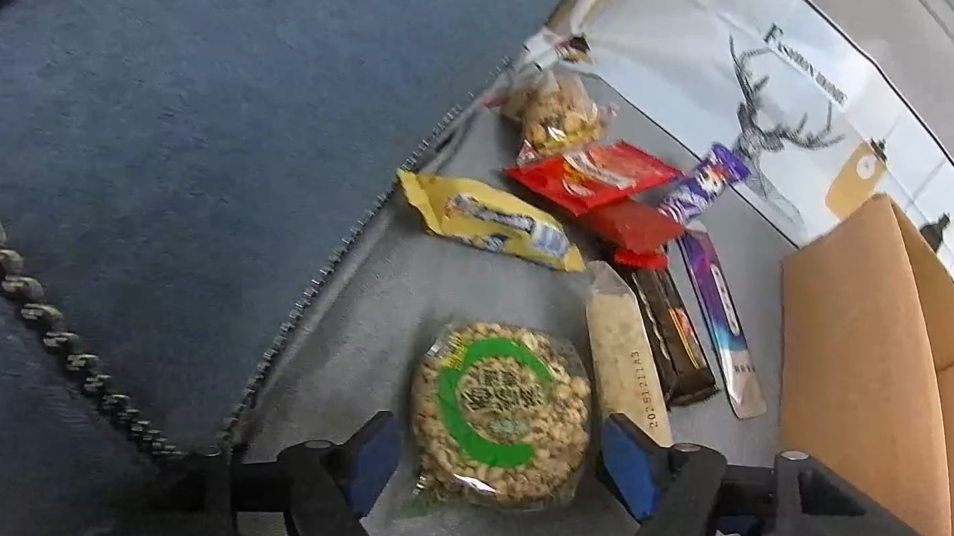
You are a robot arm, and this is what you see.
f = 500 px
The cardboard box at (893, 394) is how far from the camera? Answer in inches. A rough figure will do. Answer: 9 in
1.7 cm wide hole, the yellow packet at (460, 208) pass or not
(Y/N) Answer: N
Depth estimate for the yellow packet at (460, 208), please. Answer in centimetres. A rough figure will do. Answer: 23 cm
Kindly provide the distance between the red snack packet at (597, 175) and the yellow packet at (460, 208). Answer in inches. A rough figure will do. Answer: 5 in
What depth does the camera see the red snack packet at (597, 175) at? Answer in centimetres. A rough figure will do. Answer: 32 cm
